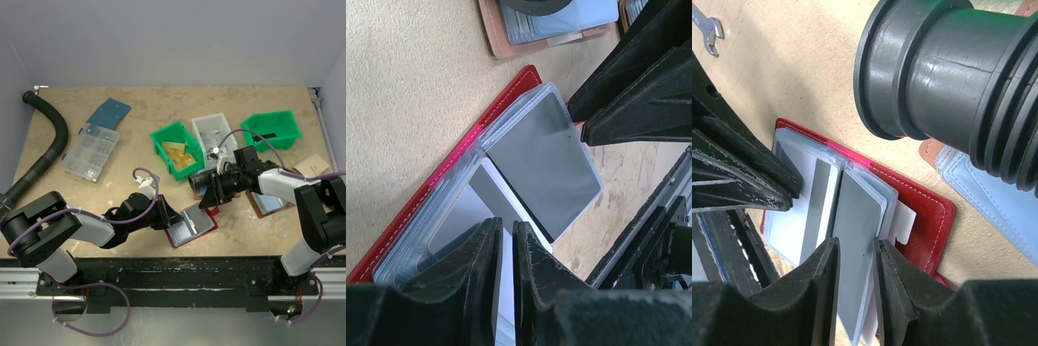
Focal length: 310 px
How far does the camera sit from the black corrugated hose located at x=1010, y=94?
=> 71 millimetres.
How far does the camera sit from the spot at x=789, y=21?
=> 232 millimetres.
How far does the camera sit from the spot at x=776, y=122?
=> 254 millimetres.
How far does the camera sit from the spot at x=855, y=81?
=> 98 millimetres.
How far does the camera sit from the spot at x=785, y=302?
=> 70 millimetres.
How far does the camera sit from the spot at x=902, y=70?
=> 89 millimetres.
